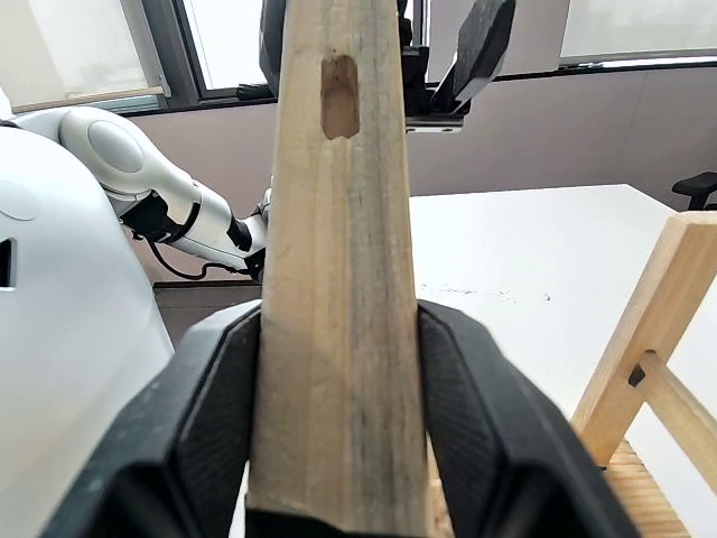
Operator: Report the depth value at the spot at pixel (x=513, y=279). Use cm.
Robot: Looks like 54.3 cm.
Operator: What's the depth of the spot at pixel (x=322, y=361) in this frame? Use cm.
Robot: It's roughly 8.2 cm from the lens.
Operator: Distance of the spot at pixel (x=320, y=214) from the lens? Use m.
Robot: Roughly 0.095 m.
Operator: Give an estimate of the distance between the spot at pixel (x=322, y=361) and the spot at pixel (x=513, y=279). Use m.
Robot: Estimated: 0.532 m.
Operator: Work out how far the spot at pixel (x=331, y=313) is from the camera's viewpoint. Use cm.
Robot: The camera is 8.6 cm from the spot at pixel (x=331, y=313).
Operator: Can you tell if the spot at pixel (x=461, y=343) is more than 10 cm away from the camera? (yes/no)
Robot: No.
